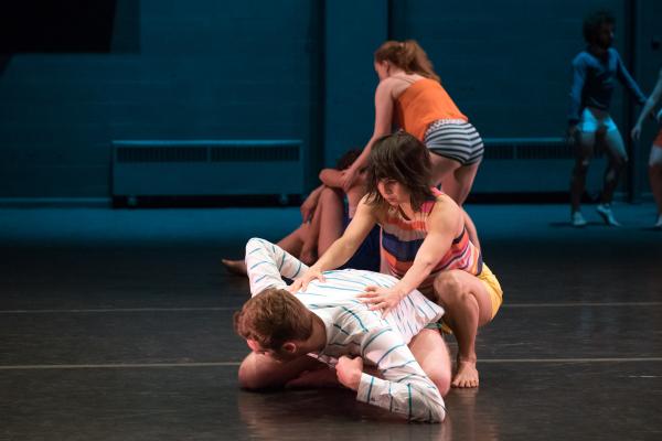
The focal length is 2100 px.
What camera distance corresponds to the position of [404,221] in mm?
6257

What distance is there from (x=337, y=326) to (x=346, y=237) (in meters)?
0.73

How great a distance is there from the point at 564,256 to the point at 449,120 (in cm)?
297

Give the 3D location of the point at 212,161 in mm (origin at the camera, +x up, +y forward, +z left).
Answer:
(503, 17936, 1011)

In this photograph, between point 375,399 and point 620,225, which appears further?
point 620,225

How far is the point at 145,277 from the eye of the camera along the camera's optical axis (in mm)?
10612

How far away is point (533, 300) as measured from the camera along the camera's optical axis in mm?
9295

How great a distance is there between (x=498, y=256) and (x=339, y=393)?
19.3 ft

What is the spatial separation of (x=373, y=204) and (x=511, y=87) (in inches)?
482

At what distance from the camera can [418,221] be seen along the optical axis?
6.19m

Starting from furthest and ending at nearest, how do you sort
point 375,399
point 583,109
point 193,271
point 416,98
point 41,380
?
point 583,109
point 193,271
point 416,98
point 41,380
point 375,399

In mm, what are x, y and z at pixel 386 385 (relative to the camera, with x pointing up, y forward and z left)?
(-428, 5457, -144)

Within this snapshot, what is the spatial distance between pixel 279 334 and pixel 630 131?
1350 centimetres

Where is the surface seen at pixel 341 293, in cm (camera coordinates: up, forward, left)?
(-20, 581, -3)

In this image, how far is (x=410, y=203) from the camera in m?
6.08

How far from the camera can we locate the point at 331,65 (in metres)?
17.8

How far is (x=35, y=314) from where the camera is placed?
870cm

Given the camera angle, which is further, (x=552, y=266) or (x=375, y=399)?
(x=552, y=266)

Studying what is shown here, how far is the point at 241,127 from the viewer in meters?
18.1

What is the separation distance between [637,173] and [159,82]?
4259 millimetres

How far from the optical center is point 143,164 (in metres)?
17.8

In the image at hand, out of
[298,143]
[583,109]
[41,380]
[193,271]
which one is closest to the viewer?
[41,380]

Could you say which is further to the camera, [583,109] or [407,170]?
[583,109]
